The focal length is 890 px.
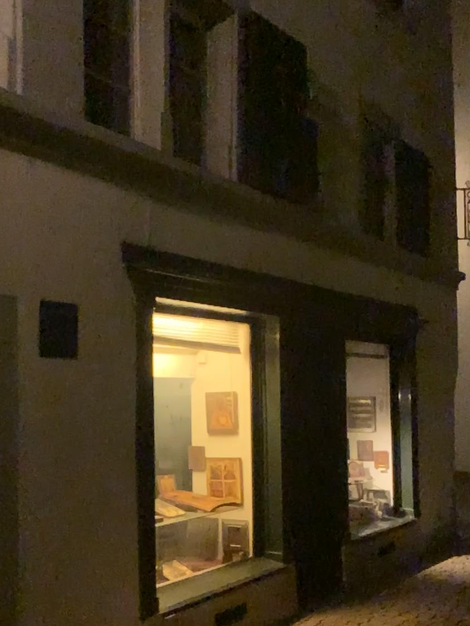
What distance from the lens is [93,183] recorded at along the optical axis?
4.76 m

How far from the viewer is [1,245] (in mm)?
4150

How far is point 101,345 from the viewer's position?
15.6ft

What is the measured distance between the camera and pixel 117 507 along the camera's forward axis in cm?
475

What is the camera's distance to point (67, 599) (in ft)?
14.6

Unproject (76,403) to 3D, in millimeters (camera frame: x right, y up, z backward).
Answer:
(-823, -471, -4594)

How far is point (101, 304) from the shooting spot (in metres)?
4.78

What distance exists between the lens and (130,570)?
475cm

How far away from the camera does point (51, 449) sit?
14.4 ft

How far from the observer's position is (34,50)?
4.45 m
